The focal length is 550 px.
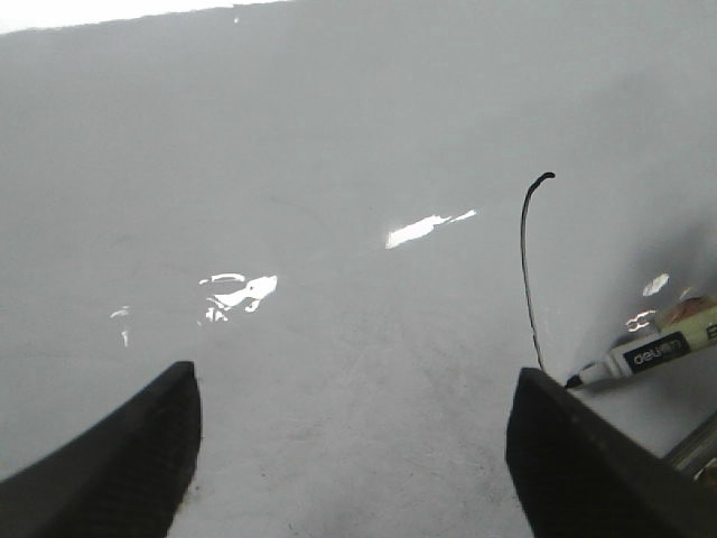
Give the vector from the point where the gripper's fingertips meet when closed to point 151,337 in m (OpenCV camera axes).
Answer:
(-0.069, -0.002, 0.070)

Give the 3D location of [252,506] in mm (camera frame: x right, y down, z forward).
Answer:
(-38, 92, 198)

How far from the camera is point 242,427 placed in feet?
0.650

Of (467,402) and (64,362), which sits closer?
(64,362)

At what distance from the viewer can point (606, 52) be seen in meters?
0.298

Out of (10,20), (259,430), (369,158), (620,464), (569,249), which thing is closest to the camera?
(620,464)

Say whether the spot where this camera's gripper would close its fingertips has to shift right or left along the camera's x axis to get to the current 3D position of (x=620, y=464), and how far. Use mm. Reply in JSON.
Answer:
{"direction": "right", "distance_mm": 37}

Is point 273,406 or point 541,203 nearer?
point 273,406

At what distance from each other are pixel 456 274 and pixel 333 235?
6.2 centimetres

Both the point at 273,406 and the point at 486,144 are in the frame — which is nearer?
the point at 273,406

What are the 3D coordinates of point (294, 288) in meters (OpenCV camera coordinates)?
(-0.025, 0.016, 0.211)

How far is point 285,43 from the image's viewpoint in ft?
0.702

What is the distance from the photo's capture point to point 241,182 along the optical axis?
0.670ft

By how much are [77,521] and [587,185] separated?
276 mm

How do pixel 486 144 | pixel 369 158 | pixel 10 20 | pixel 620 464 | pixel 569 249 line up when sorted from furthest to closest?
pixel 569 249, pixel 486 144, pixel 369 158, pixel 10 20, pixel 620 464

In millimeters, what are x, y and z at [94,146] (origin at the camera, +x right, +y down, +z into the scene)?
(-86, -33, 181)

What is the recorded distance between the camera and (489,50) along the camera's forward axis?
0.855 ft

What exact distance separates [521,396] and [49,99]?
6.44 inches

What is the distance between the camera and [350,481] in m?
0.217

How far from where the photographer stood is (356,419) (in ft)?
0.720

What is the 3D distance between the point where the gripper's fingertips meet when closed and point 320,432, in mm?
104

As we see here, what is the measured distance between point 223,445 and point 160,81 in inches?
5.06

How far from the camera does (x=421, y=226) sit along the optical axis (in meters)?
0.239

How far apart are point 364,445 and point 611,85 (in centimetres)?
22.5

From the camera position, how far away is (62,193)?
176 mm

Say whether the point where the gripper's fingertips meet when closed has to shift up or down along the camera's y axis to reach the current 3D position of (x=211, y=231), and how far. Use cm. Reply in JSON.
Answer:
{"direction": "up", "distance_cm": 3.8}

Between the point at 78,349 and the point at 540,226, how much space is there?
0.674 ft
